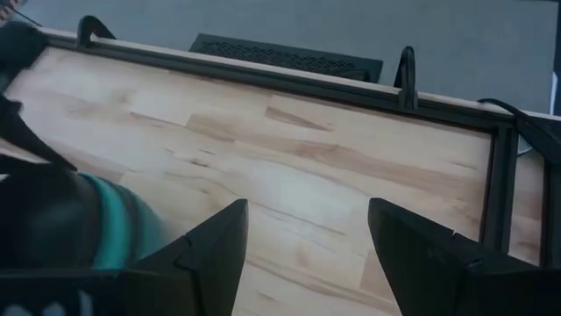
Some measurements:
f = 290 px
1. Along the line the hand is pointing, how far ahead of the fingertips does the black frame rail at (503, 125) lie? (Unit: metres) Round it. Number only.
0.23
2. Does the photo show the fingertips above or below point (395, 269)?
above
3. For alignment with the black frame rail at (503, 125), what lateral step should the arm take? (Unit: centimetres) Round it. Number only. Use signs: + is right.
26
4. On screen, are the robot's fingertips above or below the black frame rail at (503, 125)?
below
